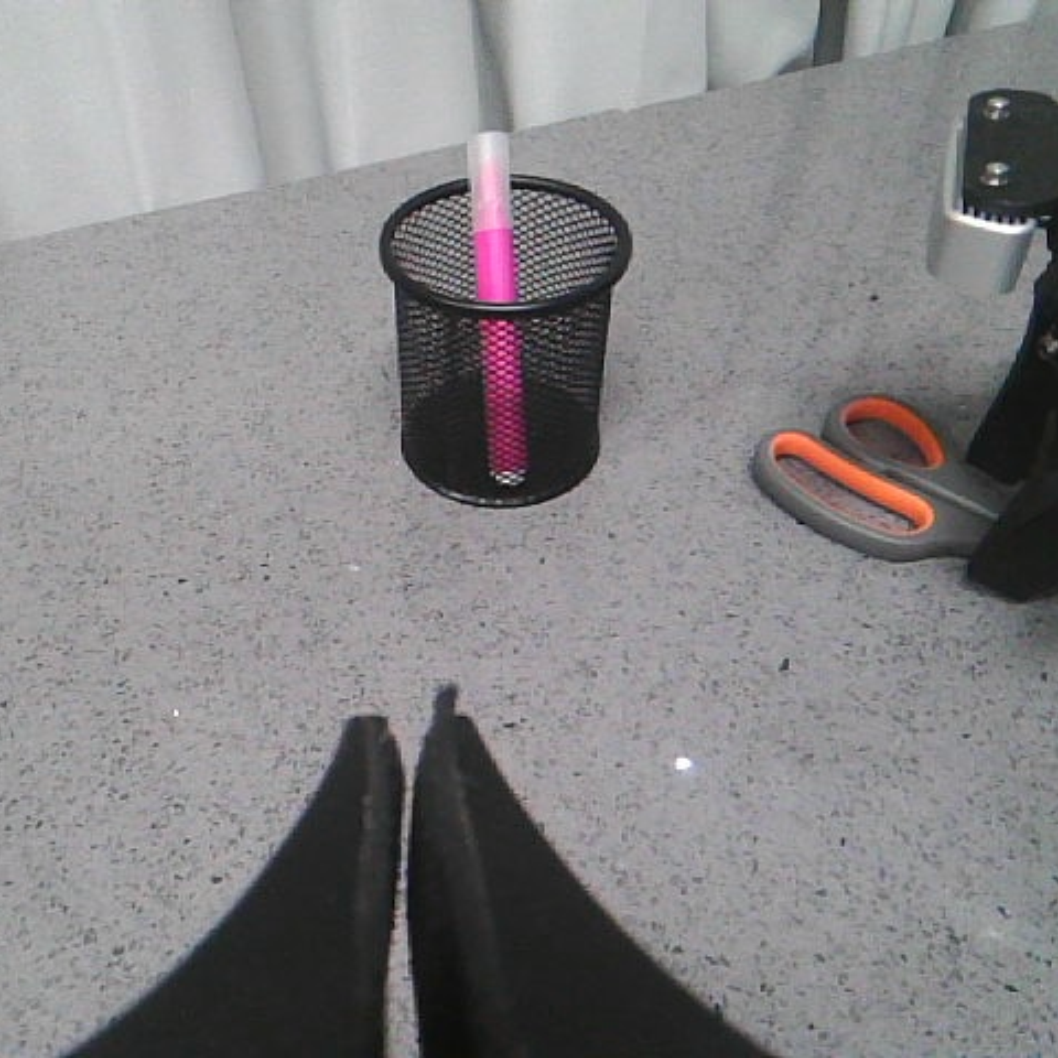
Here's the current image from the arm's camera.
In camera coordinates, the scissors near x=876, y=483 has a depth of 16.0 inches.
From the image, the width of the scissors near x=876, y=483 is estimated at 2.8 inches.
